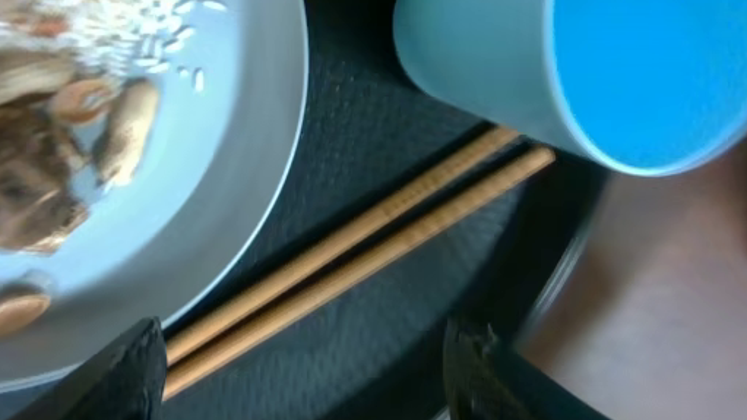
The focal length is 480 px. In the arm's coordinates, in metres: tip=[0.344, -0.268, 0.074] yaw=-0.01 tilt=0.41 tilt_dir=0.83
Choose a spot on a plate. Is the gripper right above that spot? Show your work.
Plate: pixel (162, 239)
Spot straight below the gripper: (250, 249)
Offset right in the image ≈ -0.028 m
Offset up in the image ≈ 0.002 m
Image right, in the arm's axes = (cos(yaw), sin(yaw)) = (cos(-0.01), sin(-0.01)) = (1.000, -0.010)
Image up, in the arm's axes = (-sin(yaw), cos(yaw)) = (0.010, 1.000)
Move = offset right * image right + offset up * image up = -0.028 * (1.000, -0.010) + 0.002 * (0.010, 1.000) = (-0.028, 0.002) m
Goal = tip + move = (0.344, -0.268) + (-0.028, 0.002) = (0.316, -0.266) m
Length of the move = sqrt((-0.028)^2 + 0.002^2) = 0.028 m
Lined up (within 0.02 m)? 0.028 >= 0.02, so no
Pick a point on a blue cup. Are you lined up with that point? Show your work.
Blue cup: pixel (585, 16)
Spot straight below the gripper: (250, 249)
Offset right in the image ≈ 0.096 m
Offset up in the image ≈ 0.074 m
Image right, in the arm's axes = (cos(yaw), sin(yaw)) = (cos(-0.01), sin(-0.01)) = (1.000, -0.010)
Image up, in the arm's axes = (-sin(yaw), cos(yaw)) = (0.010, 1.000)
Move = offset right * image right + offset up * image up = 0.096 * (1.000, -0.010) + 0.074 * (0.010, 1.000) = (0.097, 0.073) m
Goal = tip + move = (0.344, -0.268) + (0.097, 0.073) = (0.441, -0.195) m
Length of the move = sqrt(0.097^2 + 0.073^2) = 0.121 m
Lined up (within 0.02 m)? 0.121 >= 0.02, so no
